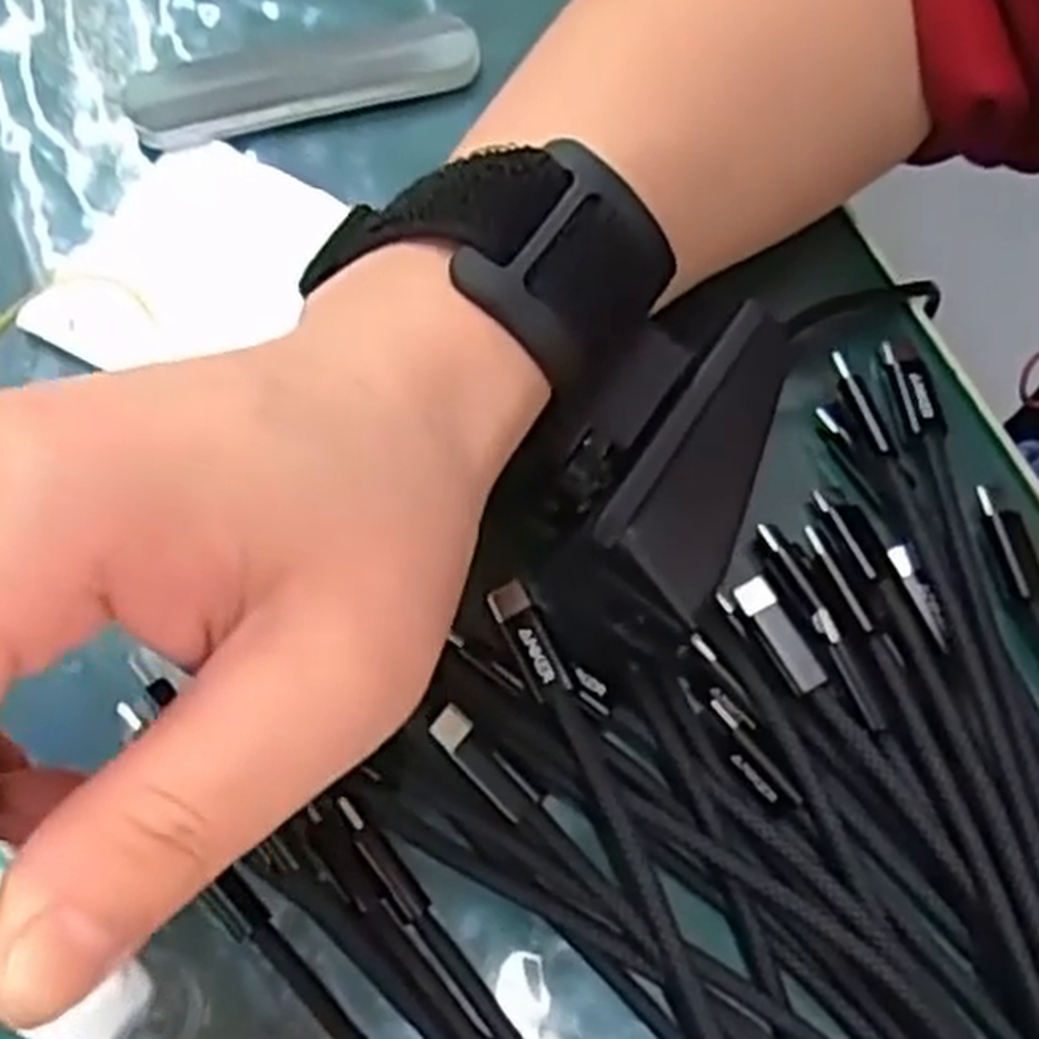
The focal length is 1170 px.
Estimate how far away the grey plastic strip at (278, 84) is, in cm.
28.7
